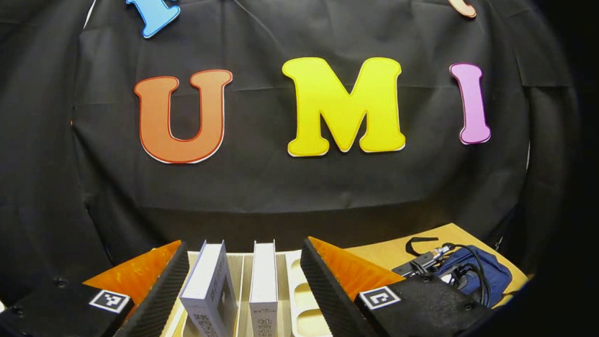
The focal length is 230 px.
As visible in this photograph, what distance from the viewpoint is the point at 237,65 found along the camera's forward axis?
0.548 m

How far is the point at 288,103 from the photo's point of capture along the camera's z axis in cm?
57.1

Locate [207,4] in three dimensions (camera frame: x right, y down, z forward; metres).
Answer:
(-0.256, -0.585, 0.502)

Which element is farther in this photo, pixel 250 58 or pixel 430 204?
pixel 430 204

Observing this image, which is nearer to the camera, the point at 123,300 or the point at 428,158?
the point at 123,300

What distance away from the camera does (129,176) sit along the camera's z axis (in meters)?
0.564

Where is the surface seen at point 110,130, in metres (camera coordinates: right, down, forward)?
(-0.578, -0.123, 0.523)

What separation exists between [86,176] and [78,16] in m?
0.744

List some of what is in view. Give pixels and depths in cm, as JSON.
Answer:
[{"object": "cream bookshelf", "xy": [309, 309], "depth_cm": 27.2}]

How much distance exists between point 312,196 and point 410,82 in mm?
469

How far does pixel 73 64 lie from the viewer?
16.52 inches

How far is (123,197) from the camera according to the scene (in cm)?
57.9

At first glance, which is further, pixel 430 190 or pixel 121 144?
pixel 430 190

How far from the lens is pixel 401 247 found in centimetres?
65.3

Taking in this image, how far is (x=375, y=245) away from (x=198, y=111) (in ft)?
2.335

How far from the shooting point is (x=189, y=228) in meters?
0.620

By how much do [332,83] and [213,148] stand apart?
375 mm

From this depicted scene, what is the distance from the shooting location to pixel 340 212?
638 mm
